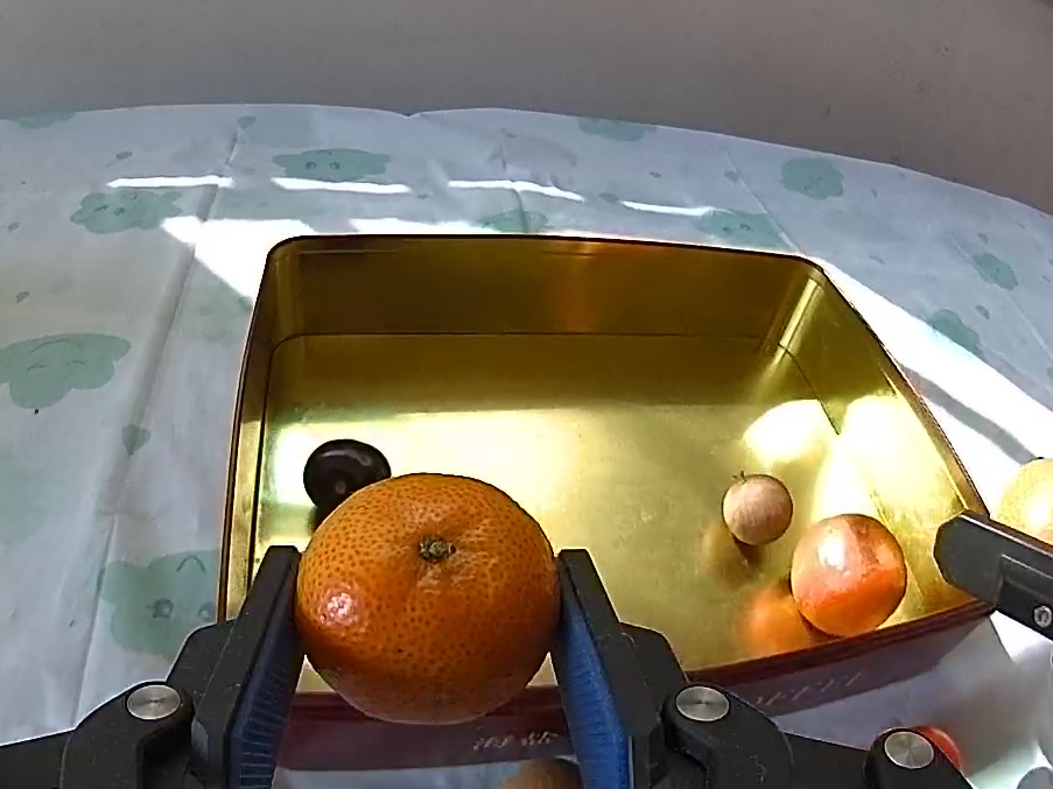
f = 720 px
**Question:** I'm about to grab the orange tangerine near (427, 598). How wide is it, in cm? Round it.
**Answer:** approx. 4 cm

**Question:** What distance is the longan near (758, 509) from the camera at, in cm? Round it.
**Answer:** approx. 22 cm

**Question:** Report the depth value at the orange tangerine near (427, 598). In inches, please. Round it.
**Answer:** approx. 4 in

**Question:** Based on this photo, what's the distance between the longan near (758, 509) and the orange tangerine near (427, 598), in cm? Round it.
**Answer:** approx. 17 cm

